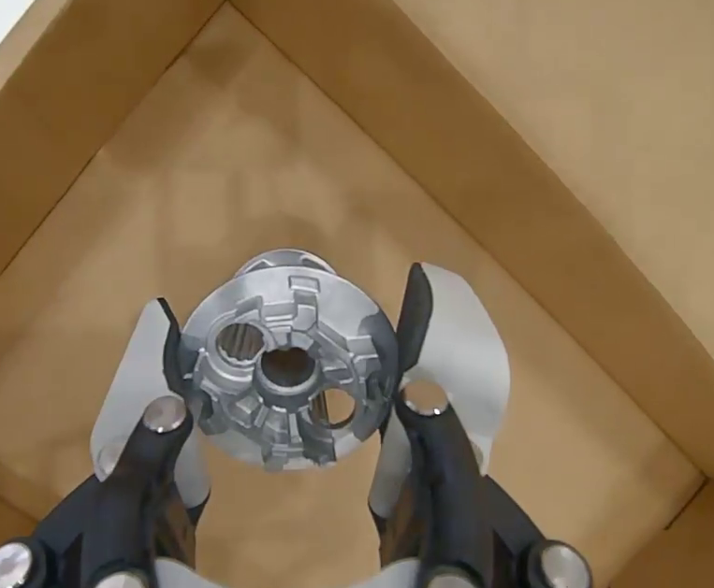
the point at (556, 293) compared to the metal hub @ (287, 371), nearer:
the metal hub @ (287, 371)
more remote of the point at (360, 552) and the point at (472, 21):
the point at (360, 552)
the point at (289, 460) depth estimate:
113mm
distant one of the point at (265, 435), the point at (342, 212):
the point at (342, 212)
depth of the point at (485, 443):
91mm
